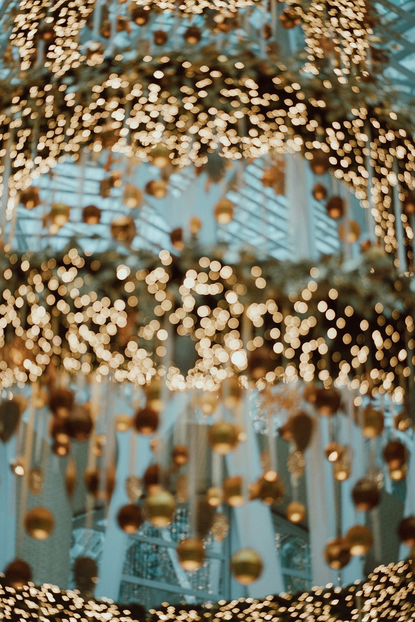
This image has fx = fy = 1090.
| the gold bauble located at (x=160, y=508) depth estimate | 9.7 ft |
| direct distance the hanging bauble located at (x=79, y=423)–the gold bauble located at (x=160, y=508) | 1.1 ft |
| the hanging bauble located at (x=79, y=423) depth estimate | 9.9 ft |
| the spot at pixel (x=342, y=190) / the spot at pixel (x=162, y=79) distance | 2.1 ft |
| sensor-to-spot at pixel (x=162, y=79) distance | 10.5 ft |
